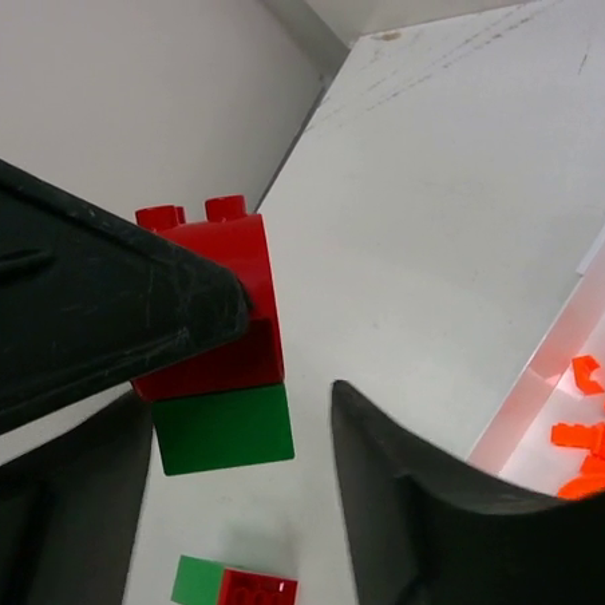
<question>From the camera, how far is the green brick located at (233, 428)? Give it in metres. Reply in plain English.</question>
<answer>Relative to the camera, the green brick located at (233, 428) sits at a depth of 0.120 m.</answer>
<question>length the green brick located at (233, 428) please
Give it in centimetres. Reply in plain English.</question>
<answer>The estimate for the length of the green brick located at (233, 428) is 3.0 cm.</answer>
